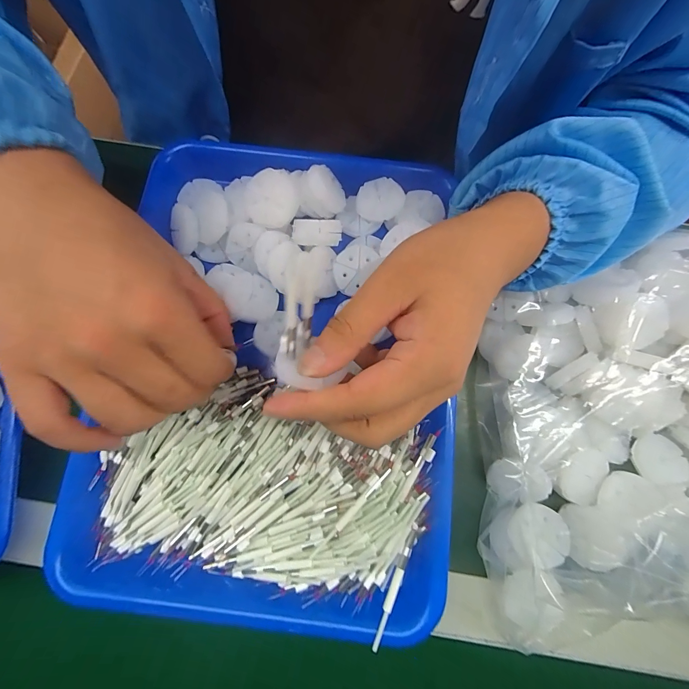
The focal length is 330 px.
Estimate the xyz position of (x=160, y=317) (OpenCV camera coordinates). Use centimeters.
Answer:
(-8.6, -1.3, 15.6)

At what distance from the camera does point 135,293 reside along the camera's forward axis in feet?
0.496

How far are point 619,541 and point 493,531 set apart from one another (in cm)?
7.0

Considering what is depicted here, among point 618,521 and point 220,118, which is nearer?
point 618,521

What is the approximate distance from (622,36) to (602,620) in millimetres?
324

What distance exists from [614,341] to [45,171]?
0.332 metres

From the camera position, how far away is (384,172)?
0.269 meters

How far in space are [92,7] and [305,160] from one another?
0.148 metres

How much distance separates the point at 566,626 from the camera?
202mm

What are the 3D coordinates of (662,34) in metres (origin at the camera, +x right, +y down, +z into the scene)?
(0.172, -0.167, 0.180)

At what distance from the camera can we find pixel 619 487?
0.218 m

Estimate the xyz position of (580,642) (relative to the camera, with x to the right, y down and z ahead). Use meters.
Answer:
(0.140, 0.177, 0.198)

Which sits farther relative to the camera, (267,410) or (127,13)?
(127,13)

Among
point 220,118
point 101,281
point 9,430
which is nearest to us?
point 101,281

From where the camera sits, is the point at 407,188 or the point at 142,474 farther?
the point at 407,188

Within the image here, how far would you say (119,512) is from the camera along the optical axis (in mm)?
221

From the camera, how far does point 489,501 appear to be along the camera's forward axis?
0.232 metres

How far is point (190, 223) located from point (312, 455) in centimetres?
19.4

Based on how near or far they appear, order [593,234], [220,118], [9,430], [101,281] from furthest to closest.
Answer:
[220,118], [9,430], [593,234], [101,281]

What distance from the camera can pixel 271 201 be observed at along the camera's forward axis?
0.238 meters

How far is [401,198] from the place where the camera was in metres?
0.262

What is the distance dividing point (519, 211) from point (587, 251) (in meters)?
0.060

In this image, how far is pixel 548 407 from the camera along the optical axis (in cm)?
21.7
